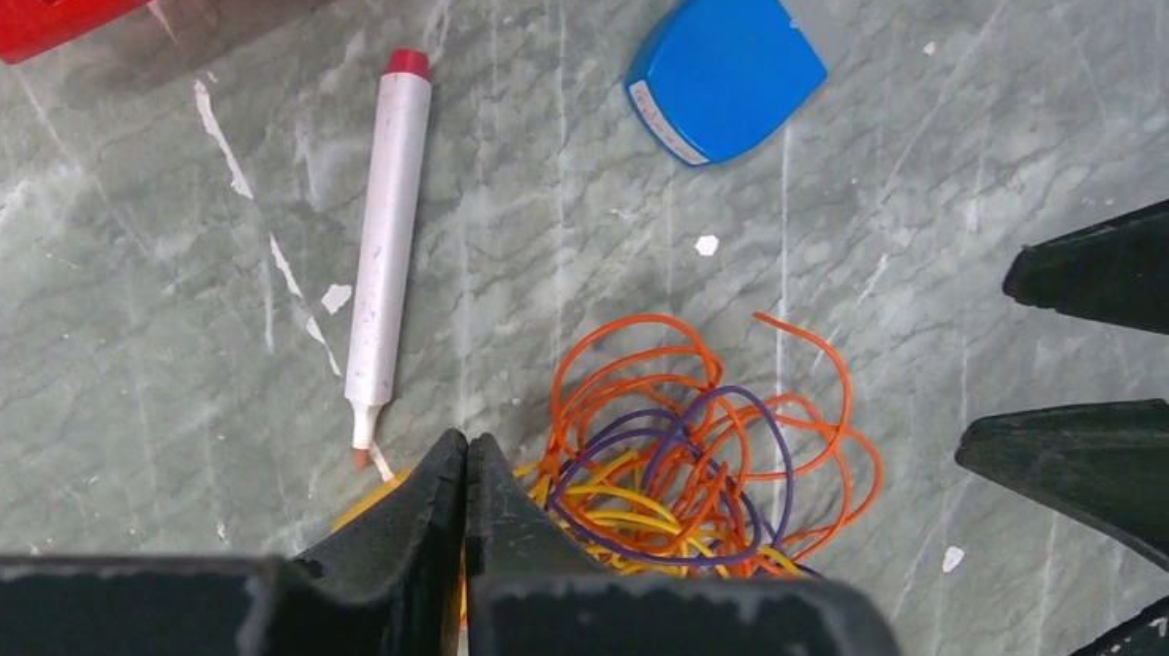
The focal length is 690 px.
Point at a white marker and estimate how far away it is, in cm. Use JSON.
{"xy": [382, 252], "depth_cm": 17.9}
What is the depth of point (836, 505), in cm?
23.9
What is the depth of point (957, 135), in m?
0.224
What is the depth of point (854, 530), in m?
0.243
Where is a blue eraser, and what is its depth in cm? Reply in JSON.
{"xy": [722, 68], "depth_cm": 18.0}
